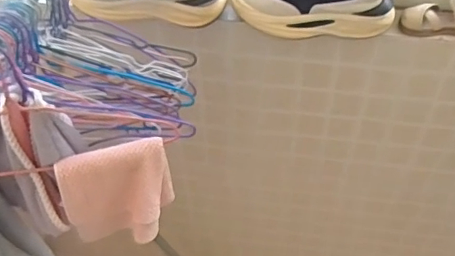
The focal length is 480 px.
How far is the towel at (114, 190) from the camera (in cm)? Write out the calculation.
Endpoints: (64, 210), (172, 184)
Real size ~ 18.9 cm
Apparent size = sqrt((172 - 64)**2 + (210 - 184)**2) = 111 px
Depth = focal length * real size / apparent size = 480 * 18.9 / 111 = 81.7 cm
